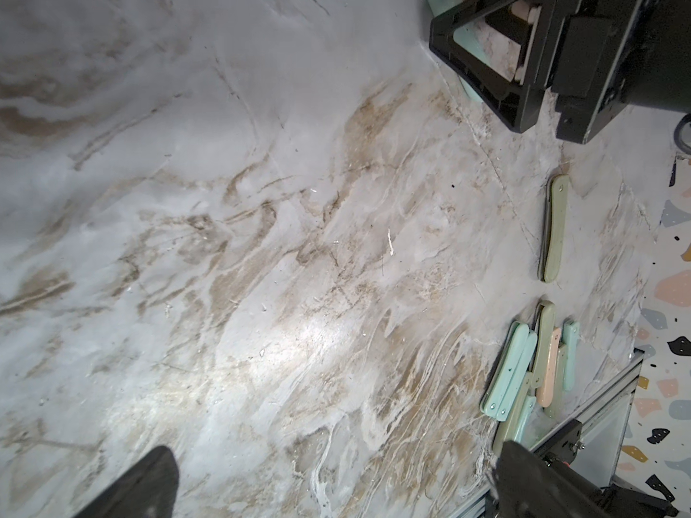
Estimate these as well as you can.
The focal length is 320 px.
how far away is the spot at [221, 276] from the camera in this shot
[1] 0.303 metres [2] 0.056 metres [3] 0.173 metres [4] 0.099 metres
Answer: [3]
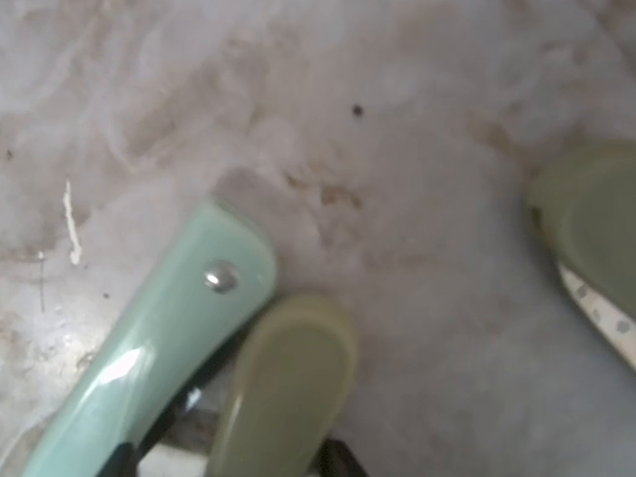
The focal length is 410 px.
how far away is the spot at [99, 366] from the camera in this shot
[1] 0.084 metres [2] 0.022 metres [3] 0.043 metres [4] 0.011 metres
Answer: [1]
